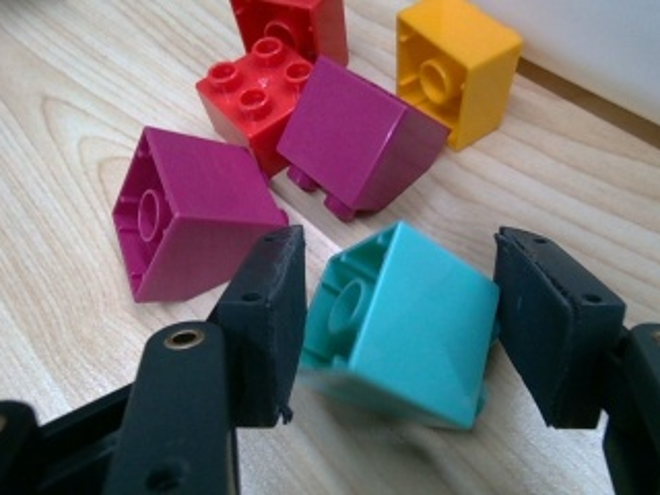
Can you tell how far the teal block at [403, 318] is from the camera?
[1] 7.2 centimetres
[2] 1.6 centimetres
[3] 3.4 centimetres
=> 1
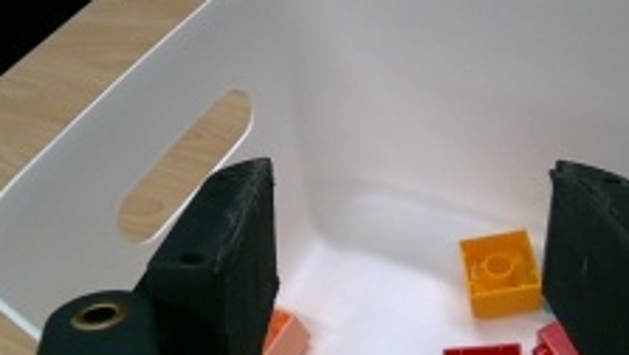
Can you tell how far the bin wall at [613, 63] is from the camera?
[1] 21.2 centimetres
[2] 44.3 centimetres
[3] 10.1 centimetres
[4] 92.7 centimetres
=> 1
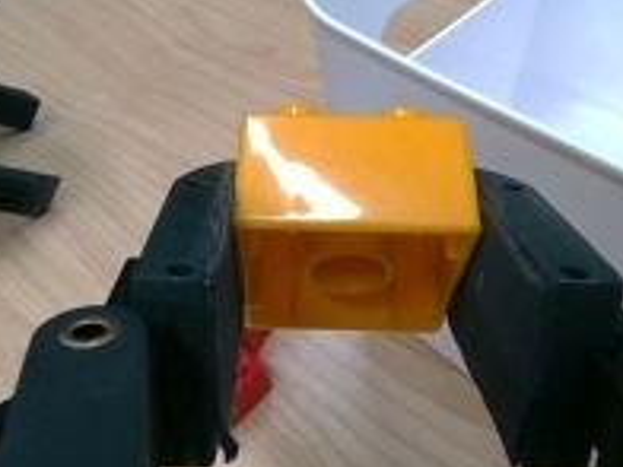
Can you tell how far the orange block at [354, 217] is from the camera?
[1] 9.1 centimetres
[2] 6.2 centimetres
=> 1
